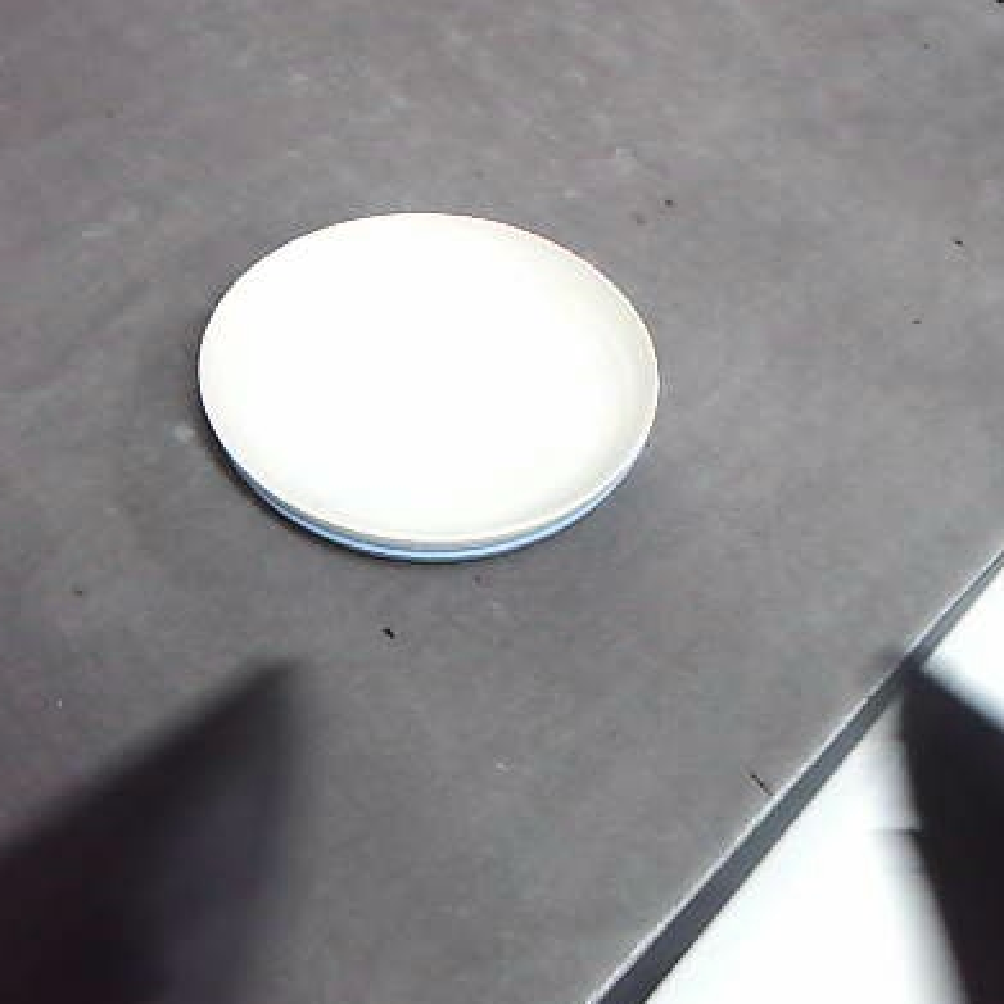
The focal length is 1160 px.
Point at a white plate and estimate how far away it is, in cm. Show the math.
Position in the image: (430, 386)
Opposite edges: (201, 386), (656, 386)
Span in the image = 656 - 201 = 455 px
Real span ≈ 20.5 cm
Distance from the camera = focal length · real span / span in the image = 1160 · 20.5 / 455 = 52.3 cm
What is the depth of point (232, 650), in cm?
46.3
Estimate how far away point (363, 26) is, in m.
0.717
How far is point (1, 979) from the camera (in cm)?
7.1
